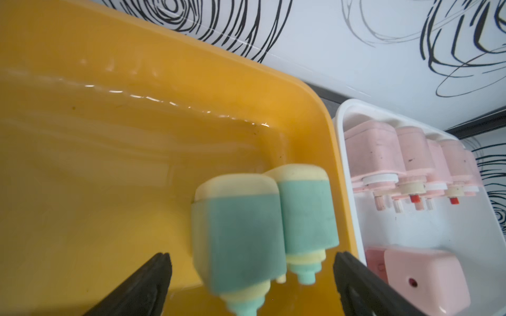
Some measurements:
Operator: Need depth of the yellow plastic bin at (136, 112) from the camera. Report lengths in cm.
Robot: ~17.4 cm
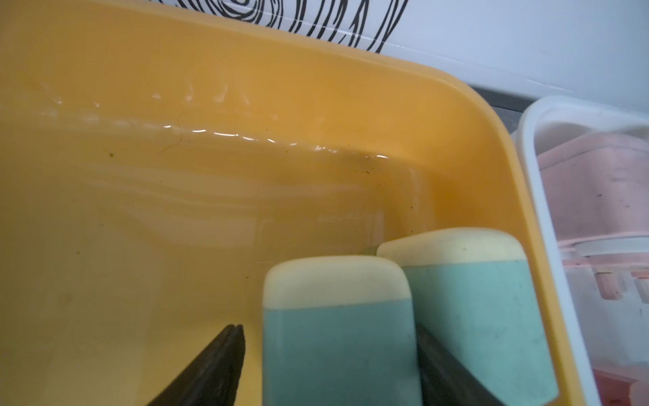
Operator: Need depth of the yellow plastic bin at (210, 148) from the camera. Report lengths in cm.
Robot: ~15.8 cm
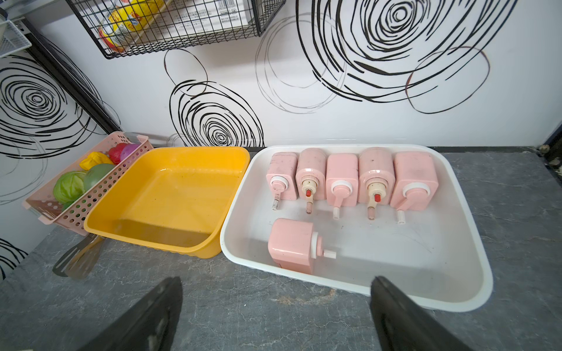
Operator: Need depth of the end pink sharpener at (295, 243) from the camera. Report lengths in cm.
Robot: ~28.2 cm
